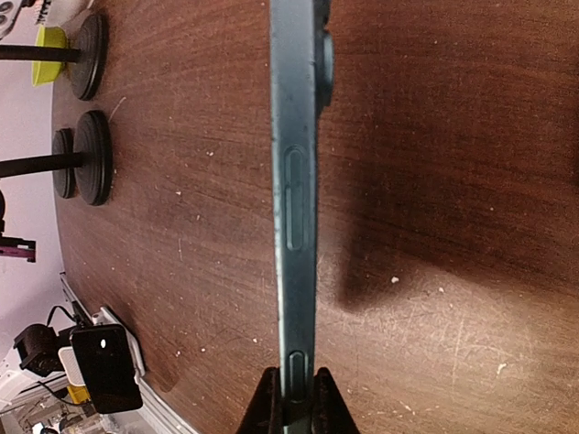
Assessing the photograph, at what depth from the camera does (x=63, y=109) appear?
0.402 metres

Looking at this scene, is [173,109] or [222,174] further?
[173,109]

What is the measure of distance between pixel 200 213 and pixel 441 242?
0.151 metres

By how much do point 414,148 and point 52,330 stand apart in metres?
0.619

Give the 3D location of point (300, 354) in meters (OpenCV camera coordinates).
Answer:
(0.002, 0.030, 0.063)

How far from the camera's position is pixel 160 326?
11.07 inches

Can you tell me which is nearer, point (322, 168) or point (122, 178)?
point (322, 168)

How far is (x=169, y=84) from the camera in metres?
0.205

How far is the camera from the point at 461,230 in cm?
11.0

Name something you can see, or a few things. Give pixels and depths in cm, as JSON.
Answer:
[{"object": "phone", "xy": [294, 179], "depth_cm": 5.1}]

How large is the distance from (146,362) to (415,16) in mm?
424

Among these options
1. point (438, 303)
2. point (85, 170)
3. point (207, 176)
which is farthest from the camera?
point (85, 170)

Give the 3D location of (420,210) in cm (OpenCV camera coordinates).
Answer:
(5.4, -0.3, 12.0)

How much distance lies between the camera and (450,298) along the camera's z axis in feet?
0.384

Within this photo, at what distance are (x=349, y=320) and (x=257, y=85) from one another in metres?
0.132

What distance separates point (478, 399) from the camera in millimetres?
112

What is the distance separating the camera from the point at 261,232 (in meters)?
0.173

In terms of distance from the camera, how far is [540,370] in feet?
0.306
